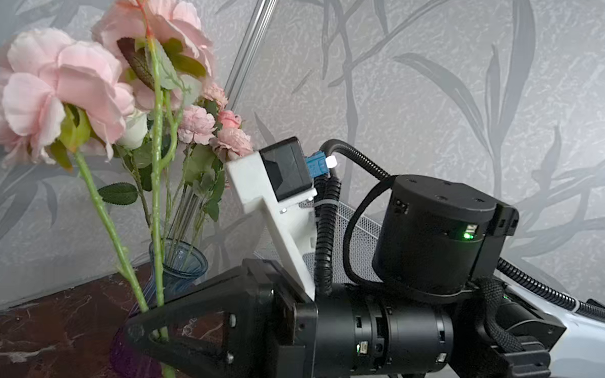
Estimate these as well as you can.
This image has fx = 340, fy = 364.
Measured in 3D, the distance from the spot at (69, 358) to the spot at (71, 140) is 53 centimeters.
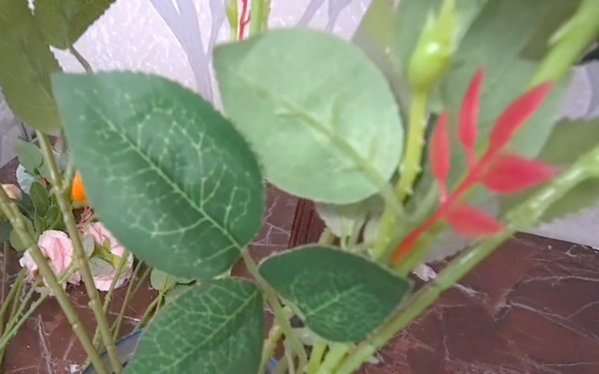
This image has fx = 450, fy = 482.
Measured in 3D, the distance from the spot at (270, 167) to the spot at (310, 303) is 4 centimeters.
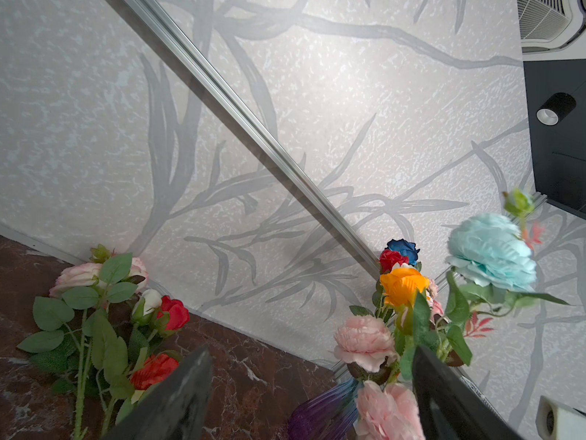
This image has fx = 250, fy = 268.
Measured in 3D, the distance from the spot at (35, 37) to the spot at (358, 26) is 47 centimeters.
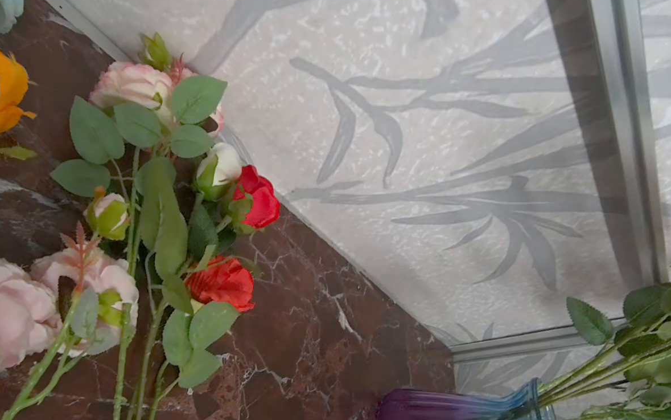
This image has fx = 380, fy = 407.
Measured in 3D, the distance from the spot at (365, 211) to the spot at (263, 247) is 19 centimeters.
